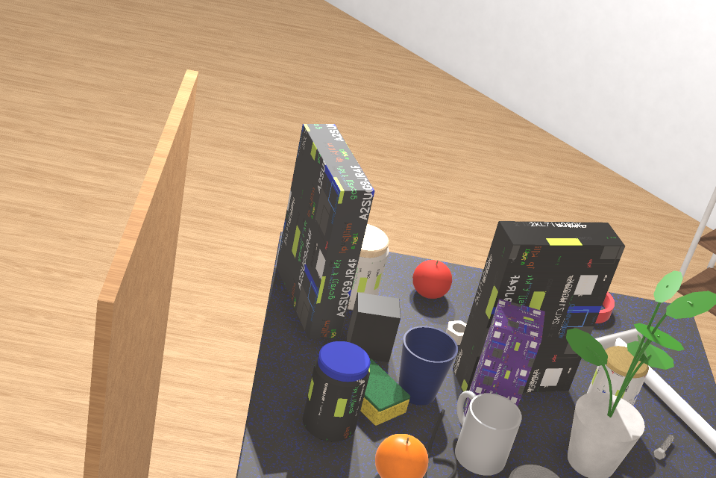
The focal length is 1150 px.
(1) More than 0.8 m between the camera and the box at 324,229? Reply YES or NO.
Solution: YES
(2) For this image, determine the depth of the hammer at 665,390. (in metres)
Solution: around 1.89 m
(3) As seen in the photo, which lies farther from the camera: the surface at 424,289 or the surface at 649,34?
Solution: the surface at 649,34
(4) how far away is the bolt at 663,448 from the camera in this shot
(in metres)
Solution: around 1.79 m
